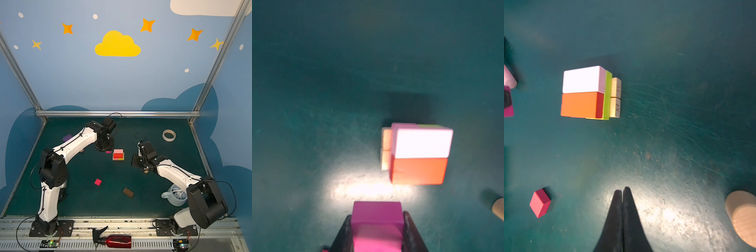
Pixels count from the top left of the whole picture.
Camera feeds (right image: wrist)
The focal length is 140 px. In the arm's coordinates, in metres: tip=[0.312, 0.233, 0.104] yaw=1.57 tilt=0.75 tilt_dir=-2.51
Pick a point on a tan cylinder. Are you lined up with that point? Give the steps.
Tan cylinder: at (754, 220)
Going straight down, the gripper lands at: (652, 167)
Offset right in the picture ≈ 0.084 m
Offset up in the picture ≈ -0.024 m
Picture right, in the arm's axes = (cos(yaw), sin(yaw)) = (cos(1.57), sin(1.57)) = (0.001, 1.000)
Picture up, in the arm's axes = (-sin(yaw), cos(yaw)) = (-1.000, 0.001)
Move = offset right * picture right + offset up * picture up = 0.084 * (0.001, 1.000) + (-0.024) * (-1.000, 0.001) = (0.024, 0.084) m
Target = tip + move = (0.312, 0.233) + (0.024, 0.084) = (0.336, 0.317) m
Length of the move = sqrt(0.024^2 + 0.084^2) = 0.087 m
Lined up (within 0.02 m)? 0.087 >= 0.02, so no
